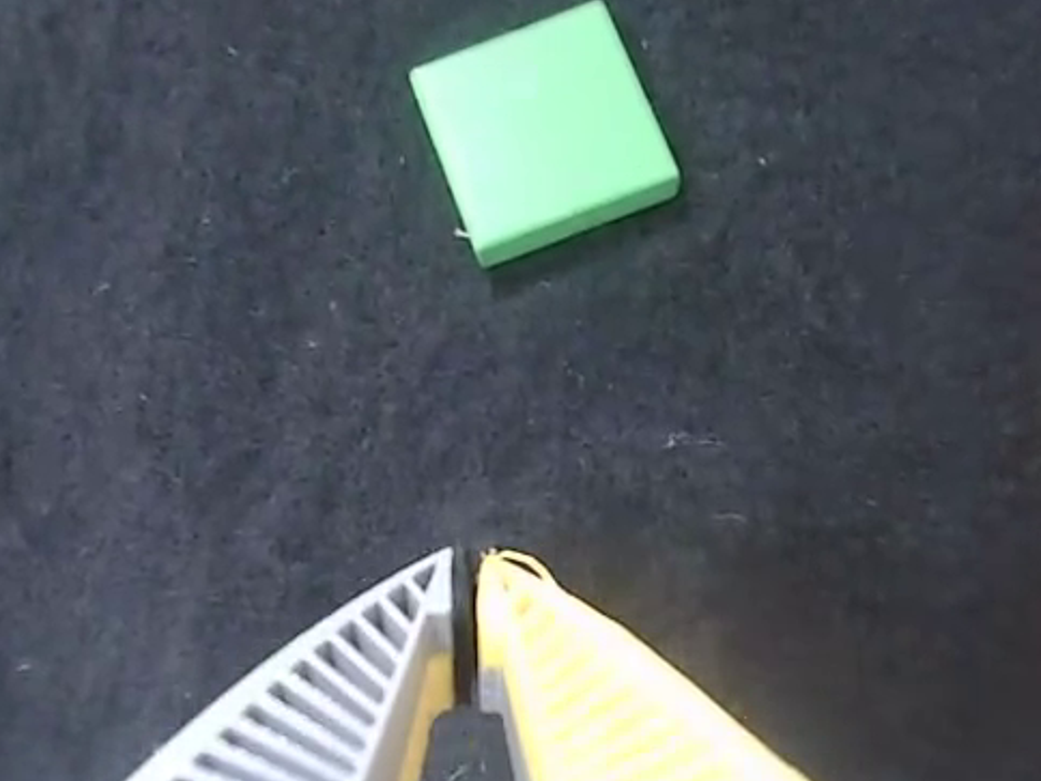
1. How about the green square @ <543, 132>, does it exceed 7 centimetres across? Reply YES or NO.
NO
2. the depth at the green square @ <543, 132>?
Approx. 6.2 inches
